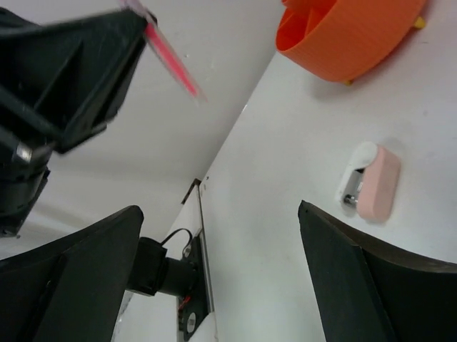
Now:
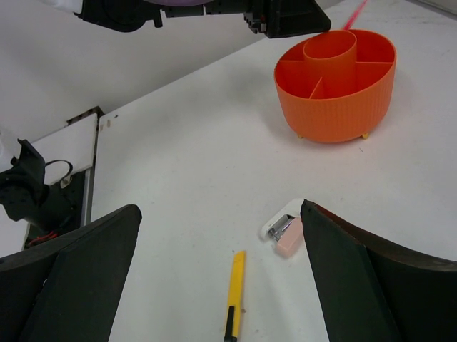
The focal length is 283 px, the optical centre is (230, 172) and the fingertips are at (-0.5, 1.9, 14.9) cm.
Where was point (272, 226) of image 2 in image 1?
[344, 193]
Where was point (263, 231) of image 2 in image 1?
[337, 202]
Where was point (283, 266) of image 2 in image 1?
[383, 234]
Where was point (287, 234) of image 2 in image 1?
[362, 194]
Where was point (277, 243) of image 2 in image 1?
[357, 209]
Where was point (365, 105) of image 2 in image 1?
out of view
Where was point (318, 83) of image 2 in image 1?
[310, 14]
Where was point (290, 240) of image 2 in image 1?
[369, 199]
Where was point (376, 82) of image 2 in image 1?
out of view
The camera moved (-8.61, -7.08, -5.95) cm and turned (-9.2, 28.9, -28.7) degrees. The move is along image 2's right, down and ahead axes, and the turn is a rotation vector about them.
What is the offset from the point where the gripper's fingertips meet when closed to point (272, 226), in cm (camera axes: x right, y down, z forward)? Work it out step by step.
Same point in image 1: (344, 193)
Lens distortion: small
Without the rotation = (344, 193) rotated by (9.2, -28.9, 28.7) degrees = (189, 163)
Shift in x = 189 - 272 = -83 px
Pixels from centre = 189 - 230 = -41 px
Depth = (focal length × move right - pixels from centre × move ahead) / shift = (283 × (-8.61) - (-41) × (-5.95)) / (-83) = (-2436.63 - 243.95) / (-83) = -2680.58 / (-83) = 32.3 cm
Right of the camera = (x - centre x) × depth / focal length = (272 - 230) × 32.3 / 283 = 4.8 cm
Down from the camera = (y - centre y) × depth / focal length = (226 - 172) × 32.3 / 283 = 6.2 cm
From the fingertips = (right, down, depth) - fingertips = (4.8, 6.2, 32.3) - (-0.5, 1.9, 14.9) = (5.3, 4.3, 17.4) cm
If I closed now, would that point be between the fingertips? no
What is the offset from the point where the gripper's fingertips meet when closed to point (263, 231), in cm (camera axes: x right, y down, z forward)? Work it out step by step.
Same point in image 1: (337, 202)
Lens distortion: small
Without the rotation = (337, 202) rotated by (9.2, -28.9, 28.7) degrees = (180, 167)
Shift in x = 180 - 263 = -83 px
Pixels from centre = 180 - 230 = -50 px
Depth = (focal length × move right - pixels from centre × move ahead) / shift = (283 × (-8.61) - (-50) × (-5.95)) / (-83) = (-2436.63 - 297.5) / (-83) = -2734.13 / (-83) = 32.9 cm
Right of the camera = (x - centre x) × depth / focal length = (263 - 230) × 32.9 / 283 = 3.8 cm
Down from the camera = (y - centre y) × depth / focal length = (231 - 172) × 32.9 / 283 = 6.9 cm
From the fingertips = (right, down, depth) - fingertips = (3.8, 6.9, 32.9) - (-0.5, 1.9, 14.9) = (4.3, 5.0, 18.0) cm
If I closed now, would that point be between the fingertips? no
